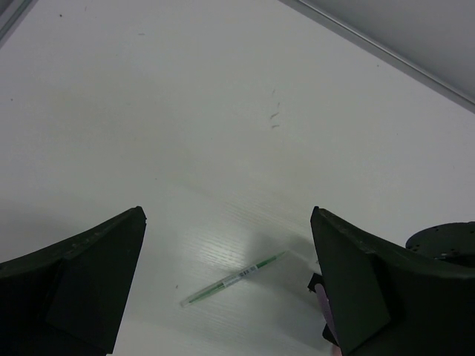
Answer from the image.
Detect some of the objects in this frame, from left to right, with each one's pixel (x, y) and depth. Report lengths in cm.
- green pen: [228, 281], 36.1 cm
- black round object: [454, 243], 20.5 cm

